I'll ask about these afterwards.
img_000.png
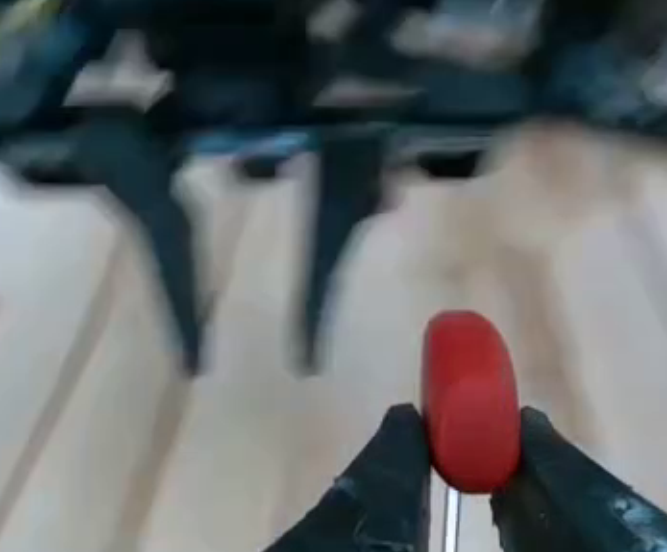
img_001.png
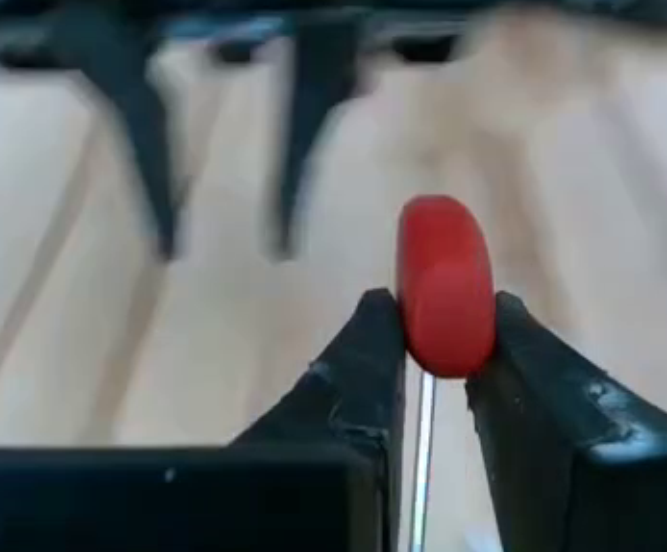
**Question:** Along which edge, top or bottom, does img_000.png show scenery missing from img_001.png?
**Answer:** top

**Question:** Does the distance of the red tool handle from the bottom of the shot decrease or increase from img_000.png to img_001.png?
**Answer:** increase

